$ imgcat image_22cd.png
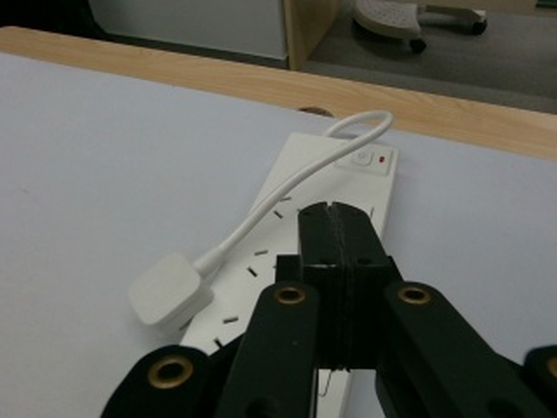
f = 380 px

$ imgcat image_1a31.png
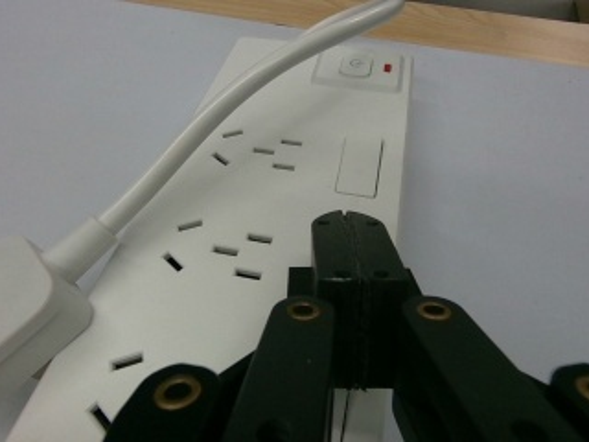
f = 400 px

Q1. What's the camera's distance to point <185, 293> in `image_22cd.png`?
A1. 19.4 centimetres.

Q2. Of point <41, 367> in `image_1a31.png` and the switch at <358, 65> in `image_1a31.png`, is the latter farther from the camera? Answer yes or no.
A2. Yes.

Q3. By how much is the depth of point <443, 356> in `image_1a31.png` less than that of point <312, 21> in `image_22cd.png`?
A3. 150.4 centimetres.

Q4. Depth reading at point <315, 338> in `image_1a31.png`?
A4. 6.5 centimetres.

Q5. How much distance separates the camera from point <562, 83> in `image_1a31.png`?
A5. 20.7 centimetres.

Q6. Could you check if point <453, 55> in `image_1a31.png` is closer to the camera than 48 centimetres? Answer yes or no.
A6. Yes.

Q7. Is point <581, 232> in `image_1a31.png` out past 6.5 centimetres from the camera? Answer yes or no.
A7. Yes.

